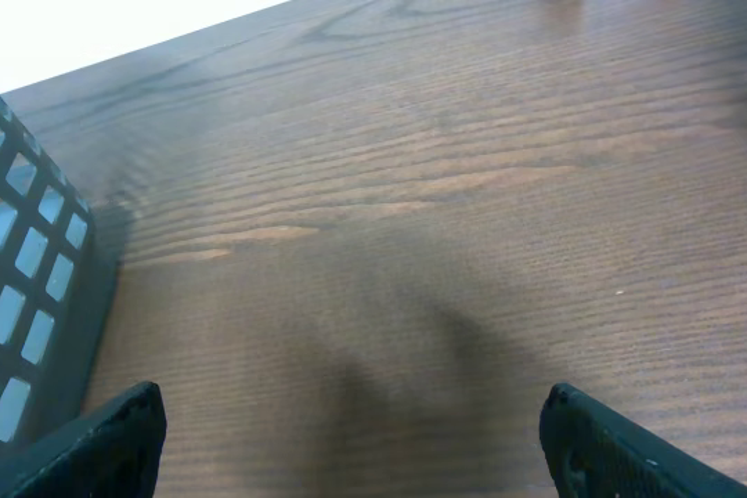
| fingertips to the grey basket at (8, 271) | 19.4 cm. |
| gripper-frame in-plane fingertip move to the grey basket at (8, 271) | Left 15.7 cm, down 2.8 cm. |
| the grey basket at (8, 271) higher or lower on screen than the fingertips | Higher. |
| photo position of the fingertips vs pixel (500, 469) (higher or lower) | Higher. |
